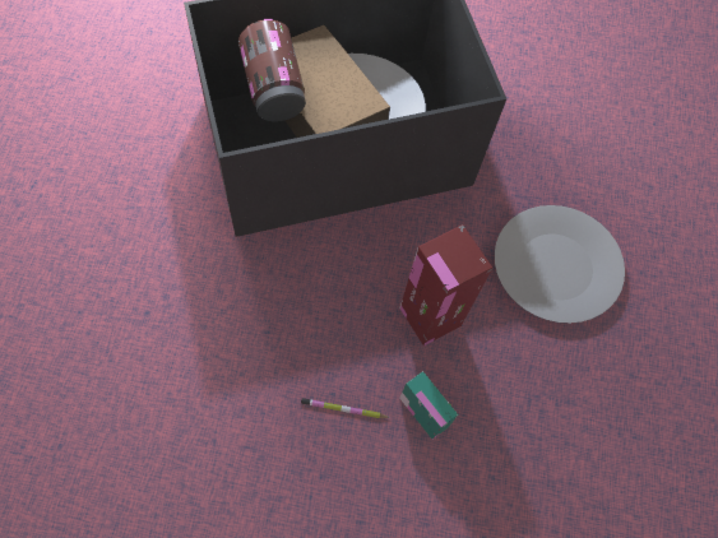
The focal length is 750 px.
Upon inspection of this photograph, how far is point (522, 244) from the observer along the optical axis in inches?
44.84

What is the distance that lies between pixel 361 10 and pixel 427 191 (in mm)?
291

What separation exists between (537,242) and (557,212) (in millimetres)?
58

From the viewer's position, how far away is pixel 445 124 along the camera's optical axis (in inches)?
39.29

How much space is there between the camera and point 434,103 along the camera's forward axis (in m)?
1.240

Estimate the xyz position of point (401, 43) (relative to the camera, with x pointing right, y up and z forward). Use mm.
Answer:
(68, 367, 1225)

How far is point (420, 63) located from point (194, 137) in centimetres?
40.1

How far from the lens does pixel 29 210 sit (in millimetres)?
1120

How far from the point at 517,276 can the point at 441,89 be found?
32.9cm

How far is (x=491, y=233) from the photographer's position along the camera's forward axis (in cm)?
115.0

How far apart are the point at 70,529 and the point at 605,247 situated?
0.847 metres

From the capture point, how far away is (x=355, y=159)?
1.016 m

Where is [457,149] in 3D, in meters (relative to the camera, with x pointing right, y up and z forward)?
(0.138, 0.169, 1.067)

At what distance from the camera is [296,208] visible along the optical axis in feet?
3.589

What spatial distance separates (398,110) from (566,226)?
31.0cm

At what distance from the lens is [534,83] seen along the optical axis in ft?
4.174

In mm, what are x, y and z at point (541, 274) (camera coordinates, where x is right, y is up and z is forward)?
(269, -8, 1122)

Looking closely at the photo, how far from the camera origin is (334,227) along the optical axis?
1.139 metres
